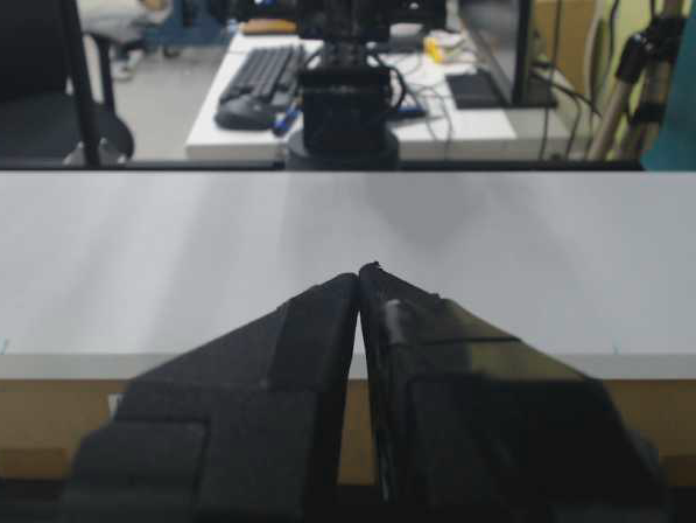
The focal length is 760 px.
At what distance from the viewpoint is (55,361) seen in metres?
0.407

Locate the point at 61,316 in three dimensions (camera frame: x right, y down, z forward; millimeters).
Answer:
(-163, 32, 429)

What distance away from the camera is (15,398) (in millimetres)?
424

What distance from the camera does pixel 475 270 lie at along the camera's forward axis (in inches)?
17.61

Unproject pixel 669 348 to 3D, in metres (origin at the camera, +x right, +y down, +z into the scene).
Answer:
(0.164, 0.044, 0.388)

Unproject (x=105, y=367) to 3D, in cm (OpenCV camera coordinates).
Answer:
(-13.1, 5.7, 40.7)

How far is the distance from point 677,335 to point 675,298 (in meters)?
0.036

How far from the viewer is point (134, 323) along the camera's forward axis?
423mm

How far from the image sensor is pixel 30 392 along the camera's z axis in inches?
16.62

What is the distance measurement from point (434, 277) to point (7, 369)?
243mm

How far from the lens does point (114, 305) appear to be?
43.9cm

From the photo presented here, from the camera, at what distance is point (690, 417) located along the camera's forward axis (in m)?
0.417

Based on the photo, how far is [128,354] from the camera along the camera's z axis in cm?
40.3

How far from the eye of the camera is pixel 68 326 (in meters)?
0.421

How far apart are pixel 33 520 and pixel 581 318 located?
1.089ft
